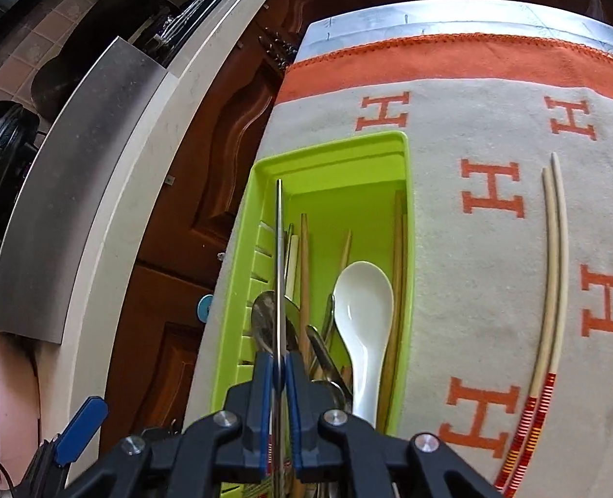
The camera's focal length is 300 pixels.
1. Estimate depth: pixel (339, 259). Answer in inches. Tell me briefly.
The depth of pixel (339, 259) is 8.3 in.
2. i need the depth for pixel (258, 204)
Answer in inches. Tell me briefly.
From the lens, pixel (258, 204) is about 8.7 in away.
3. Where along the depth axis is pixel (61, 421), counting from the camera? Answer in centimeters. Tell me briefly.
Pixel (61, 421) appears at a camera distance of 17.7 cm.
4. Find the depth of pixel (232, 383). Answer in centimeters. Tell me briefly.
Pixel (232, 383) appears at a camera distance of 17.9 cm.
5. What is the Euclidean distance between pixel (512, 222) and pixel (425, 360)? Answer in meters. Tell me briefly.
Pixel (512, 222) and pixel (425, 360) are 0.107 m apart.
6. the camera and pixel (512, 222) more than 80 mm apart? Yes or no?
Yes.
